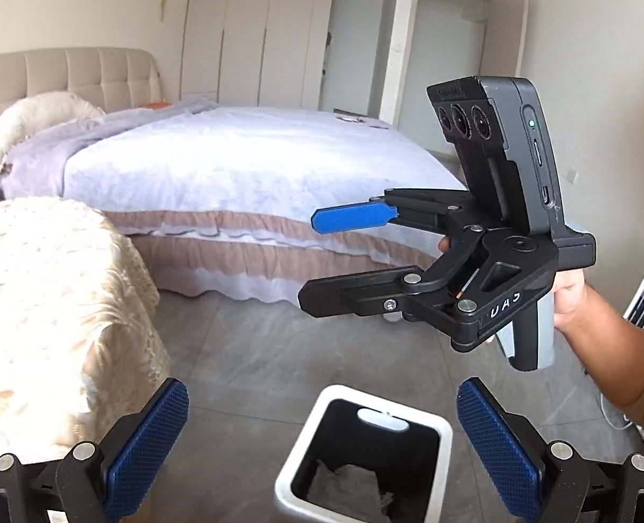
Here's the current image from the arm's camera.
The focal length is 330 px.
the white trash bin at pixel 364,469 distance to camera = 53.6 centimeters.
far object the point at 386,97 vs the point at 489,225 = The point at 386,97.
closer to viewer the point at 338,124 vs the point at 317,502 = The point at 317,502.
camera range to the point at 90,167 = 82.8 centimeters.
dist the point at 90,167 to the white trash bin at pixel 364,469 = 112.7 centimeters.
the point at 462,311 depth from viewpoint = 10.2 centimeters.
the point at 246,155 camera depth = 83.9 centimeters.
